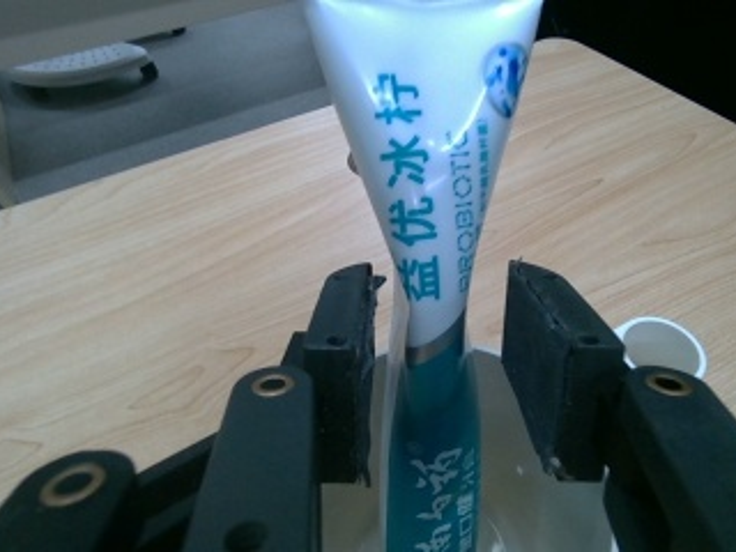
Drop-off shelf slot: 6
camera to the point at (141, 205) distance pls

The depth is 33.0 cm.

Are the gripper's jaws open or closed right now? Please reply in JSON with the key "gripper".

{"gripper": "open"}

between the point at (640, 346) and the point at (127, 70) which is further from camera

The point at (127, 70) is deeper.

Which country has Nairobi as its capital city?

Nairobi is the capital of Kenya.

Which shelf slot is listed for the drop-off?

The drop-off is listed as shelf slot 6.

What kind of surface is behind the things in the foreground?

It is a light-coloured tabletop with a wood-grain pattern.

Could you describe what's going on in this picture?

A white and teal tube with Chinese writing and the word "PROBIOTIC" stands upright between the two black jaws of a gripper. Behind it is a light wood-grain surface, with a round white object off to the right. Part of a pale chair-like base on a grey floor shows in the upper left.

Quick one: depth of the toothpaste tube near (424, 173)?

Estimated at 7.0 cm.

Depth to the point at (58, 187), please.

Roughly 131.2 cm from the viewpoint.

